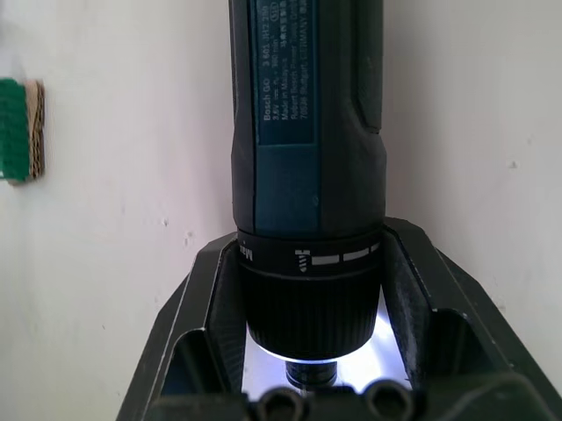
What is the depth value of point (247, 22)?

70 millimeters

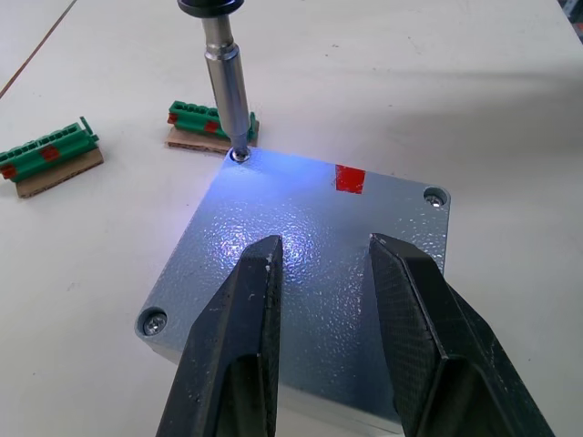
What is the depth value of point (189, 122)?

197 millimeters

